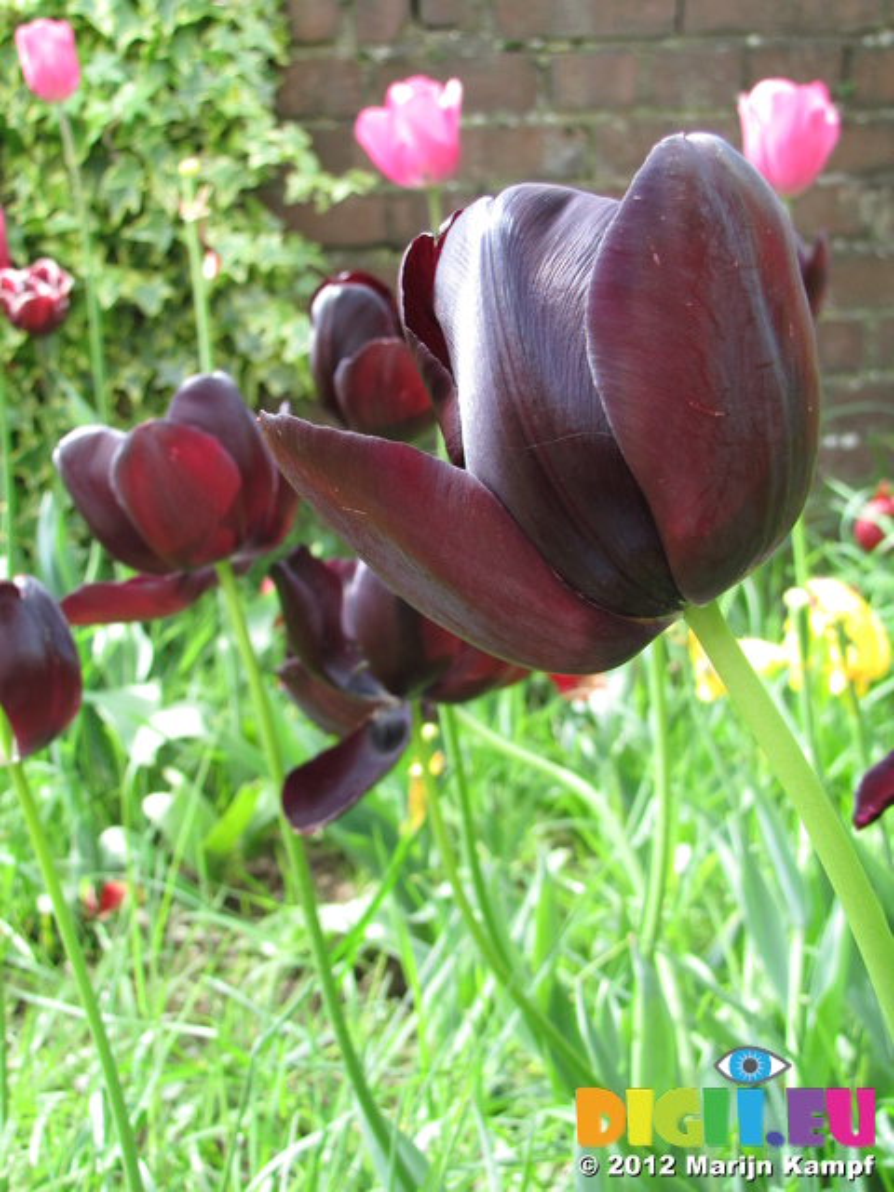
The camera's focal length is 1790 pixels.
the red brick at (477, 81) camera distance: 189.2 cm
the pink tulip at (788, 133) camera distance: 102.3 cm
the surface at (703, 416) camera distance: 52.9 cm
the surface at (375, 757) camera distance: 74.0 cm
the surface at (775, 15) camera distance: 189.4 cm
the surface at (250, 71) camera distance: 184.1 cm
